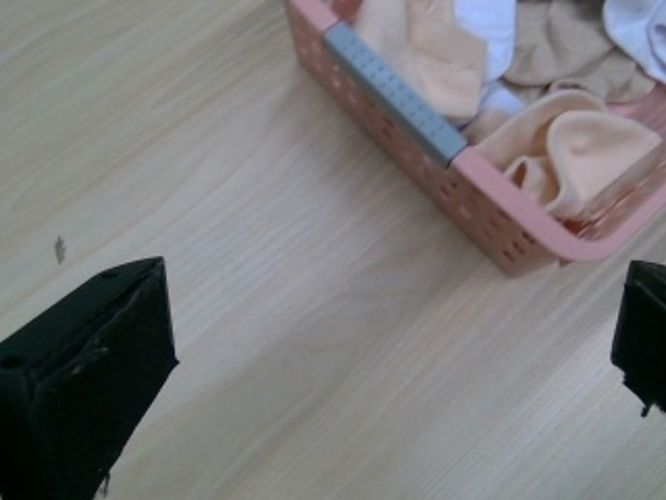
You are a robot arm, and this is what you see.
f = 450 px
### Tell me the distance between the camera and the grey handle near 394,94. Answer in cm. A rough figure will do.
18

### Tell me the distance between the camera and the point at 331,155. Answer in cm. A rough figure will do.
27

### Tell me the distance between the camera and the point at 538,253. Answer in cm. A rough figure will do.
20

### Tell me the distance between the camera and the point at 109,421. Answer in cm. A rough figure will do.
7

### Tell me the distance between the camera and the point at 327,334. Answer in cm. A rough figure will do.
24

### Tell me the distance between the camera and the point at 7,40. Answer in cm. A rough figure will do.
30

